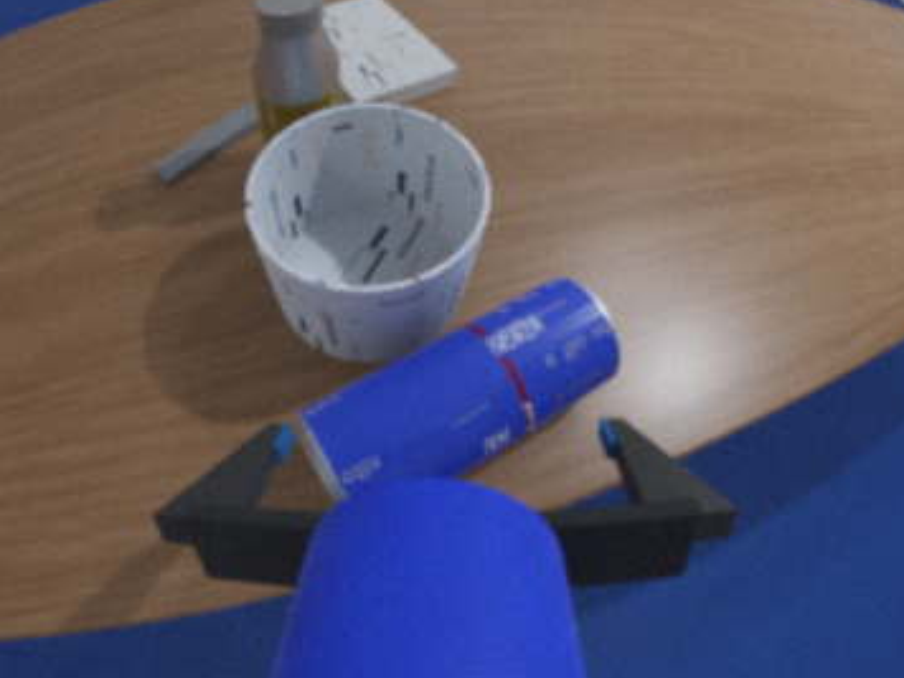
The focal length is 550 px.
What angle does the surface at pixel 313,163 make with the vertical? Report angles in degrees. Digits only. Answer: 2
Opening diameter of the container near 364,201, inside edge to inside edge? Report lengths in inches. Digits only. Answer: 3.8
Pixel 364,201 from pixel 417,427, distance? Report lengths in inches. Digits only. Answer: 5.9
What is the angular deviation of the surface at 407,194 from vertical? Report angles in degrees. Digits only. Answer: 3
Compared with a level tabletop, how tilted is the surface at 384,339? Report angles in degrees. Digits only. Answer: 88
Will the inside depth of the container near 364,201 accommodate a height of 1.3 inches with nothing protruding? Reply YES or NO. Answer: YES
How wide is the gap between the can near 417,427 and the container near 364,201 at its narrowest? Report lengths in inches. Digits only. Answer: 0.4
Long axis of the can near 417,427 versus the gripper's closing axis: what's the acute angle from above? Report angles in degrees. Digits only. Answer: 32
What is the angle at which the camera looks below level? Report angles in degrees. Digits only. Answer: 64
